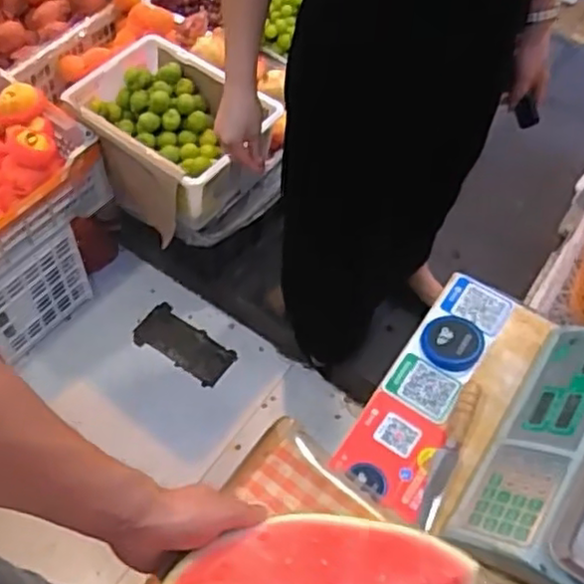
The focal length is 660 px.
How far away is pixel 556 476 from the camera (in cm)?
75.9

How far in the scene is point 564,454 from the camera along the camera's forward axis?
775mm

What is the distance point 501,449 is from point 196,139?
93.9 cm

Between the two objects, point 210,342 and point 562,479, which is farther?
point 210,342

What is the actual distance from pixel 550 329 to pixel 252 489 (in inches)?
20.09

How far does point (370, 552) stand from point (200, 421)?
111.7 cm

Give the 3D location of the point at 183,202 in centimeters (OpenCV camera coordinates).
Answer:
(-22.2, -17.8, 130.2)

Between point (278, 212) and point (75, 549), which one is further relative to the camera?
point (278, 212)

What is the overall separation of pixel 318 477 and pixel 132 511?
0.740 feet

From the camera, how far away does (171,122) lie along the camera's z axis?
1.405 meters

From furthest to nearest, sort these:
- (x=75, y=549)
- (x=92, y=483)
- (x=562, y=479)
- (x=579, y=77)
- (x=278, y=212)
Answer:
(x=579, y=77) → (x=278, y=212) → (x=75, y=549) → (x=562, y=479) → (x=92, y=483)

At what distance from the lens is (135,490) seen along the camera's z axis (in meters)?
0.477

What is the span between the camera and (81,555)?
135.8 centimetres

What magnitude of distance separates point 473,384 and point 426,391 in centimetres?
5.8

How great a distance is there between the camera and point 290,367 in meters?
1.639

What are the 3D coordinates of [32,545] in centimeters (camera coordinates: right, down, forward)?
(-55.6, 54.2, 134.7)

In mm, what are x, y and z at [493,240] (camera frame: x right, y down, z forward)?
(496, -131, 1777)

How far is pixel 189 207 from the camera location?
4.301ft

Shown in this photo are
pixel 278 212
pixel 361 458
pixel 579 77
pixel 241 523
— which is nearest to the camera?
pixel 241 523

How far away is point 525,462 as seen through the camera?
2.605 ft

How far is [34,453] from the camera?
41.7cm

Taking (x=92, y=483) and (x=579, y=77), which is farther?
(x=579, y=77)

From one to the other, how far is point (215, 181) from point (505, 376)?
68.0 centimetres
